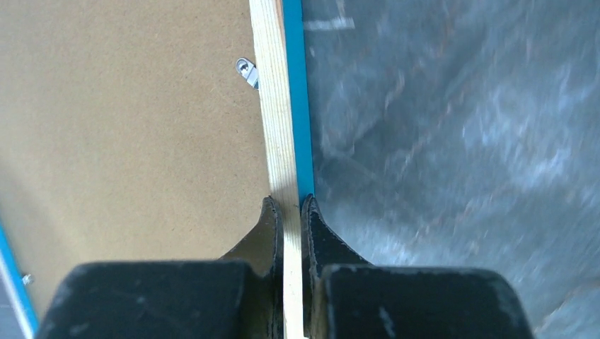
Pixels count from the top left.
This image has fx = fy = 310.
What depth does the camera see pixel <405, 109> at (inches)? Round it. Close to 5 in.
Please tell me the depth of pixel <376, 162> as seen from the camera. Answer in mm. Depth: 140 mm.
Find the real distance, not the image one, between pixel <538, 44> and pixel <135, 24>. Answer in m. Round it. About 0.19 m.
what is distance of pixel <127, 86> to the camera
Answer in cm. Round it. I'd say 18 cm.
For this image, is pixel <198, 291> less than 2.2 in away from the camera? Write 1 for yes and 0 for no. 1
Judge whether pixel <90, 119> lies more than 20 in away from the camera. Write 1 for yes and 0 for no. 0
